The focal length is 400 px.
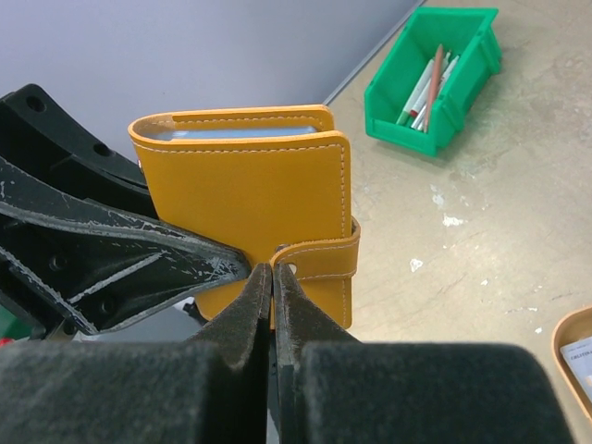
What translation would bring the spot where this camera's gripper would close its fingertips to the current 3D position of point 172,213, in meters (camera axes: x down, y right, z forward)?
(-0.021, -0.039, 0.003)

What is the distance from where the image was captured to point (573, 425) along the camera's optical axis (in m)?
0.377

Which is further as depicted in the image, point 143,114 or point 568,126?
point 143,114

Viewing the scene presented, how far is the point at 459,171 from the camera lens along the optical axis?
532 millimetres

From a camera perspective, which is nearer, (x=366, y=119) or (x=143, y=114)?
(x=366, y=119)

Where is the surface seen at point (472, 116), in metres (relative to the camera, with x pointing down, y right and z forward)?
(-0.142, 0.235, 0.549)

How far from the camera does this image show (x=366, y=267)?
22.17 inches

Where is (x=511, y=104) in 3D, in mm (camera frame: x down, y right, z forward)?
(-150, 273, 524)

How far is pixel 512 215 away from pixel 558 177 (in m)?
0.062

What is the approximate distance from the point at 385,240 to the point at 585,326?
0.243 metres

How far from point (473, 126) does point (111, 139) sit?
552 mm

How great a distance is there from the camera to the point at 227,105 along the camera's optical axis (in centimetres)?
70.5

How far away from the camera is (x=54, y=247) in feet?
0.529

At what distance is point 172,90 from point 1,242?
0.556 metres

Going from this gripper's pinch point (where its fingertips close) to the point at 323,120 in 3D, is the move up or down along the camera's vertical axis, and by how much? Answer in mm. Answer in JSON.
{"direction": "up", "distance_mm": 51}

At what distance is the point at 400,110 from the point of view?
0.614m

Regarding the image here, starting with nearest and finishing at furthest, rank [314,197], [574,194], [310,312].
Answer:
[310,312]
[314,197]
[574,194]

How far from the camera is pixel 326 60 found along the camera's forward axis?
730 millimetres

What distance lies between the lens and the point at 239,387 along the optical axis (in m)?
0.046

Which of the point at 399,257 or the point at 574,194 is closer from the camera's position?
the point at 574,194

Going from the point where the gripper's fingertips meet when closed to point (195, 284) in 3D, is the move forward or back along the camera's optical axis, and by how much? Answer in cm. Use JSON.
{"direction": "forward", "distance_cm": 1.9}

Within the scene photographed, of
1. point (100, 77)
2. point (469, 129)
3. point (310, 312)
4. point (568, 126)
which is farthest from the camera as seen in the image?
point (100, 77)

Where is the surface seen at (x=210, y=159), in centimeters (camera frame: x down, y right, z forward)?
(-2.1, -2.8, 13.2)

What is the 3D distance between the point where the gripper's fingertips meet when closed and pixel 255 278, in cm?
2.7

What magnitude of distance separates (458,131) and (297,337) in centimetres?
53.8

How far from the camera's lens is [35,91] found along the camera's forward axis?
0.168 metres

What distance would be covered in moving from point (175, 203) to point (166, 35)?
1.773 ft
